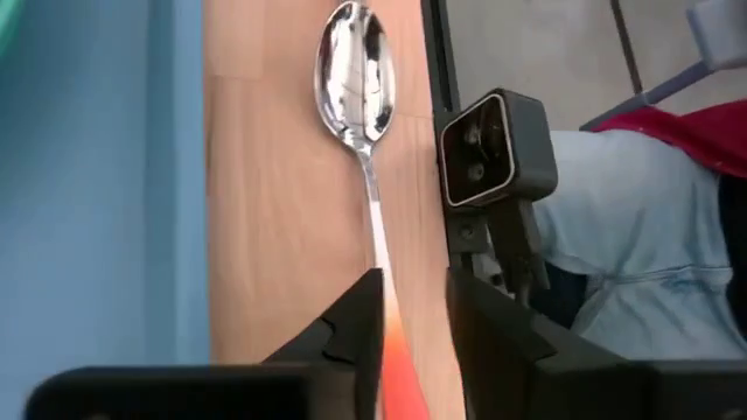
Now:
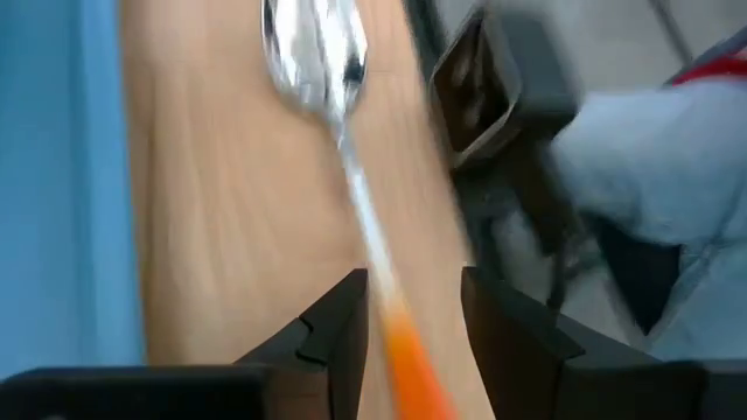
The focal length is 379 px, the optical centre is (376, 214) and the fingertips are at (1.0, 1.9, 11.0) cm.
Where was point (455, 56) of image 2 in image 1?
[466, 122]
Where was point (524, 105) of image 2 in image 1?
[516, 178]
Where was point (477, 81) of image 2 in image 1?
[484, 148]
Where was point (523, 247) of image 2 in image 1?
[492, 280]
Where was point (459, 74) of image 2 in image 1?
[468, 136]
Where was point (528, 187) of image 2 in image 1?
[504, 237]
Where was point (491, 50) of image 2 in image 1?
[503, 129]
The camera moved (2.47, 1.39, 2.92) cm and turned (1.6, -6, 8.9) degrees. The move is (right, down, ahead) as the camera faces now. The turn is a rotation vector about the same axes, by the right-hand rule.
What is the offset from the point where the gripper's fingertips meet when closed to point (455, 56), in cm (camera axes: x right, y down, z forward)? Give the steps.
Same point in image 1: (466, 122)
Lens distortion: small
Corrected for the turn = (466, 122) rotated by (-1.6, 6, -8.9) degrees = (493, 114)
Shift in y = 114 - 56 = 58 px
Pixels from centre = 114 - 214 = -100 px
Depth = (focal length · move down - pixels from centre · move ahead) / shift = (379 · 1.39 - (-100) · 2.92) / 58 = (526.81 - (-292)) / 58 = 818.81 / 58 = 14.1 cm
Right of the camera = (x - centre x) · depth / focal length = (455 - 376) · 14.1 / 379 = 2.9 cm
Down from the camera = (y - centre y) · depth / focal length = (56 - 214) · 14.1 / 379 = -5.9 cm
Offset = (right, down, depth) - fingertips = (2.9, -5.9, 14.1) - (1.0, 1.9, 11.0) = (1.9, -7.8, 3.1) cm
Is that point where the fingertips would close? no
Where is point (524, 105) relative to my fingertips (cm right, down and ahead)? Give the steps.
Same point in image 1: (516, 178)
Lens distortion: small
Corrected for the turn = (516, 178) rotated by (-1.6, 6, -8.9) degrees = (556, 162)
Shift in y = 162 - 105 = 57 px
Pixels from centre = 162 - 214 = -52 px
Depth = (focal length · move down - pixels from centre · move ahead) / shift = (379 · 1.39 - (-52) · 2.92) / 57 = (526.81 - (-151.84)) / 57 = 678.65 / 57 = 11.9 cm
Right of the camera = (x - centre x) · depth / focal length = (524 - 376) · 11.9 / 379 = 4.6 cm
Down from the camera = (y - centre y) · depth / focal length = (105 - 214) · 11.9 / 379 = -3.4 cm
Offset = (right, down, depth) - fingertips = (4.6, -3.4, 11.9) - (1.0, 1.9, 11.0) = (3.6, -5.3, 0.9) cm
Is that point where the fingertips would close? no
